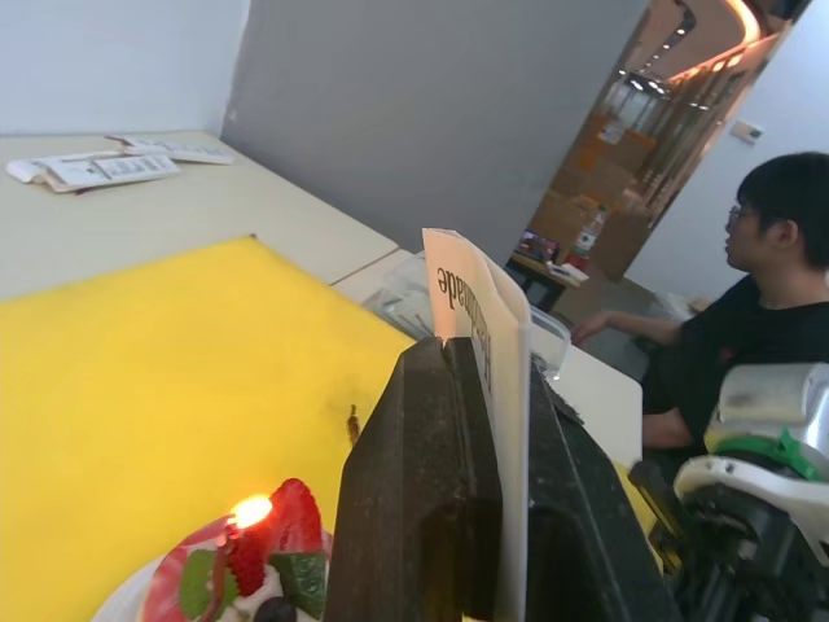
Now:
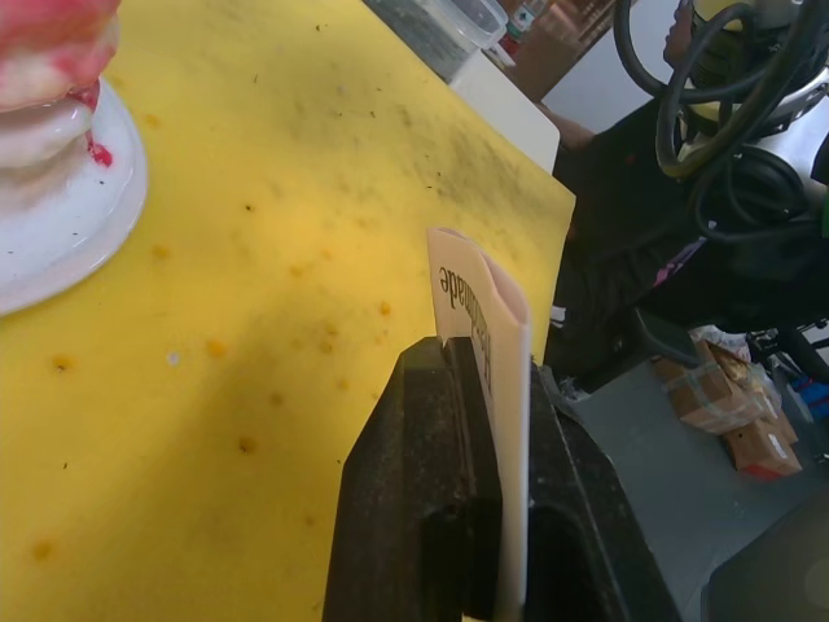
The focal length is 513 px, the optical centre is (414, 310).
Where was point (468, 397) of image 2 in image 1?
on the gripper
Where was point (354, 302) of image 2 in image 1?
out of view
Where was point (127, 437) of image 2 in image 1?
out of view
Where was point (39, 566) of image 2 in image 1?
out of view
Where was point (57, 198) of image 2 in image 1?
out of view
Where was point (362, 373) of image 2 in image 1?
out of view
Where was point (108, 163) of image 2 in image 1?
out of view
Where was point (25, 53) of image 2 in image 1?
out of view
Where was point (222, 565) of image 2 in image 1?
out of view
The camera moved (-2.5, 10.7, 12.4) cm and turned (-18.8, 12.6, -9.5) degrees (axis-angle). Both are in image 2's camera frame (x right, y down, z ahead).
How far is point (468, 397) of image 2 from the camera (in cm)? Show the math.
In image 1: it moves with the camera, so can't triangulate
Estimated depth ≈ 7.0 cm
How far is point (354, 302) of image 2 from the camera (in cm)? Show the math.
In image 1: out of view, so can't triangulate
Estimated depth ≈ 19.2 cm
